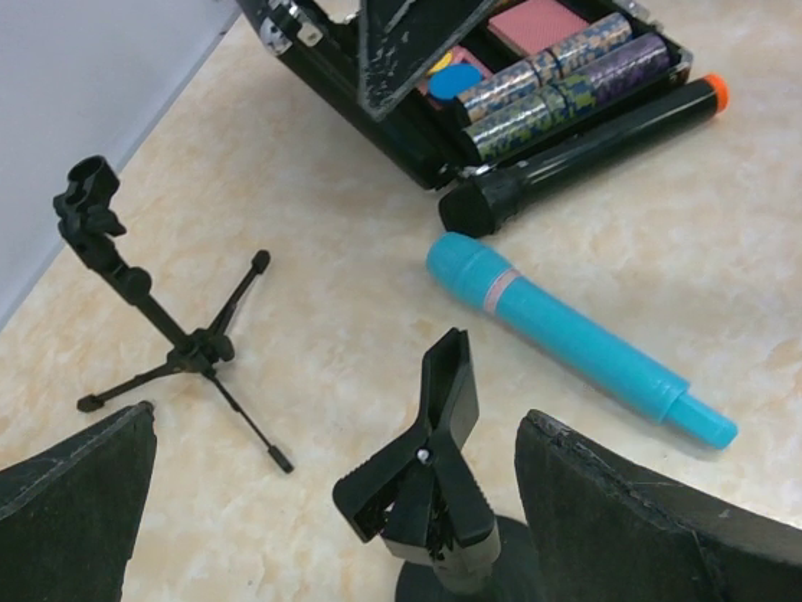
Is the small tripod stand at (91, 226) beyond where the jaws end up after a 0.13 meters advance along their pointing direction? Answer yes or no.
yes

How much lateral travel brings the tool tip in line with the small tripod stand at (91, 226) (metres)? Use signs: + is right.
-0.144

